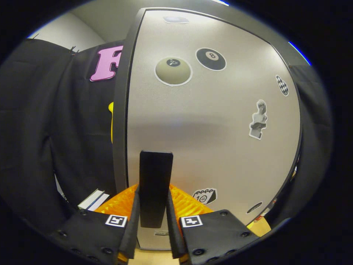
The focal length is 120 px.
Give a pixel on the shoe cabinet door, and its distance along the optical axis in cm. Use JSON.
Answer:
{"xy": [212, 139], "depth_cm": 14.3}

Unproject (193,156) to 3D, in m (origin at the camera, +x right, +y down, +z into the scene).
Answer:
(0.021, 0.033, 0.143)

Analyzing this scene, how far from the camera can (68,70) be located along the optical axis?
0.531m

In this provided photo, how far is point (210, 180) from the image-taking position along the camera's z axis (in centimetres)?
14.9

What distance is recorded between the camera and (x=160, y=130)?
0.136 meters

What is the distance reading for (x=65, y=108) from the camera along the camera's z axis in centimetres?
53.8

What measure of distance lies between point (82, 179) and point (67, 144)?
28.3 cm

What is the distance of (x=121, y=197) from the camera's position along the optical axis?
9.2cm

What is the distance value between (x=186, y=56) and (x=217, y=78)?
53 mm

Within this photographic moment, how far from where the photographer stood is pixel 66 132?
542 millimetres

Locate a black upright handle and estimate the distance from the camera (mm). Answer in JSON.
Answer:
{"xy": [155, 169], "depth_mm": 106}

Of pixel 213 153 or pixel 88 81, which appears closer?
pixel 213 153

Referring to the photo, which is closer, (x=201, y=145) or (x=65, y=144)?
(x=201, y=145)

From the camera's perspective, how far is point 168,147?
0.138m

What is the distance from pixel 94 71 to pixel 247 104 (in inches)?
33.76

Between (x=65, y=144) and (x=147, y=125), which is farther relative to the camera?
(x=65, y=144)

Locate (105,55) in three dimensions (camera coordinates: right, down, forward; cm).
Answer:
(-44.8, -62.6, 55.4)

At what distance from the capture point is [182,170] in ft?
0.469

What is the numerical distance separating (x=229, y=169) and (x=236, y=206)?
10.9cm
